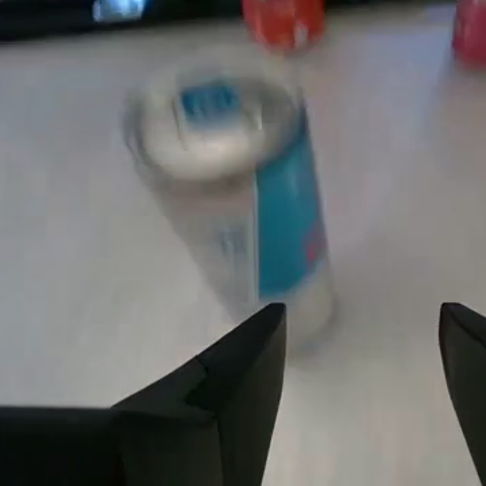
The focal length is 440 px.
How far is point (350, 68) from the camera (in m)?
0.355
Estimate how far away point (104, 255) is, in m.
0.276
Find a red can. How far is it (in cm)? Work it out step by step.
Position in the image: (282, 20)
Endpoints: (247, 25), (323, 25)
Size in pixels = 323 - 247 = 76 px
Real size: about 6.3 cm
Distance from the camera = focal length * real size / size in pixels = 440 * 6.3 / 76 = 36.5 cm
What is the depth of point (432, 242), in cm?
25.4
